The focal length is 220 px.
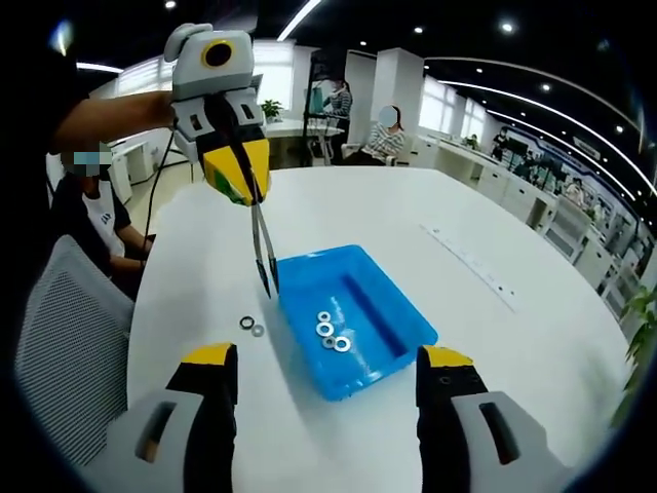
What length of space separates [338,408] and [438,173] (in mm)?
1122

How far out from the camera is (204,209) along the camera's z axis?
1.481 ft

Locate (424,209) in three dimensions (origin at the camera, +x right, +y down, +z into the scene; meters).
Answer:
(0.259, -0.118, 0.555)

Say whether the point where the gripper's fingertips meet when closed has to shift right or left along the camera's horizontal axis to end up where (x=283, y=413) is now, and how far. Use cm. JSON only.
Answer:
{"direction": "left", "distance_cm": 4.8}

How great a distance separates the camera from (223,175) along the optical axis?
4.82 inches

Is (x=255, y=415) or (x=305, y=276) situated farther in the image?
(x=305, y=276)

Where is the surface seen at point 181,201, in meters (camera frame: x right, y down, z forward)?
(-0.410, -0.136, 0.481)

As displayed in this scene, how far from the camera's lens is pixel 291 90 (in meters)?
3.258

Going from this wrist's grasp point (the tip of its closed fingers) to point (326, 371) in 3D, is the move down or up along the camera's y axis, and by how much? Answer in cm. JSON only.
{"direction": "down", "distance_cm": 6.2}

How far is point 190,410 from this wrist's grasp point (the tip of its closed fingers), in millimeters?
96

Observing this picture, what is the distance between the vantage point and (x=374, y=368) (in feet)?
0.671

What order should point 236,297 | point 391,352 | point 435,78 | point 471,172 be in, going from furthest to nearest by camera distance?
point 435,78, point 471,172, point 236,297, point 391,352

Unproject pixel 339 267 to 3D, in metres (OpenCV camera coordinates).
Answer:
(0.011, 0.022, 0.300)

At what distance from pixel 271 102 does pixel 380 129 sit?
1680 mm

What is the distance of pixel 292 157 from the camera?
272.0cm

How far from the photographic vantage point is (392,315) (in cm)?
24.0

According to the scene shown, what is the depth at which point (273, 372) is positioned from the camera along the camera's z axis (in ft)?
0.634

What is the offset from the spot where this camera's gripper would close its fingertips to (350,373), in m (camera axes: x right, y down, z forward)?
(0.016, 0.064, 0.073)

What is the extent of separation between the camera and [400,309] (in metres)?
0.227

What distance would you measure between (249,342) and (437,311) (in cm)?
25.2

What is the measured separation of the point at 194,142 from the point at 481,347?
388mm

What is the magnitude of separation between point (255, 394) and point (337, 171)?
731 mm

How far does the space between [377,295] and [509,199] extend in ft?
8.036

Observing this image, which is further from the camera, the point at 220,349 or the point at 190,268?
the point at 190,268

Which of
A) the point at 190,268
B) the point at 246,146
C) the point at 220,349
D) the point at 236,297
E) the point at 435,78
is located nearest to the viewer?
the point at 220,349

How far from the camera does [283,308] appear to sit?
0.830 feet

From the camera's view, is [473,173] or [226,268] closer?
[226,268]
